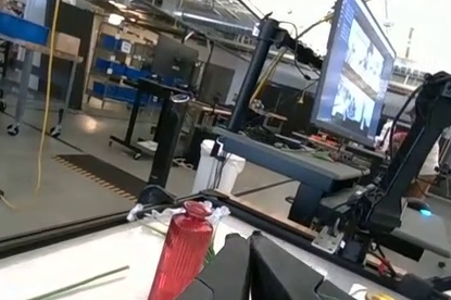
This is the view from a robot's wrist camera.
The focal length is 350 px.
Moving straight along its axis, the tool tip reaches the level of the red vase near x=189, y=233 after 252 millimeters.
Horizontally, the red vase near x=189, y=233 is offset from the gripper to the left.
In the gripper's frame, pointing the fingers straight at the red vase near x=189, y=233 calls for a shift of 43 millimeters left and 124 millimeters down.
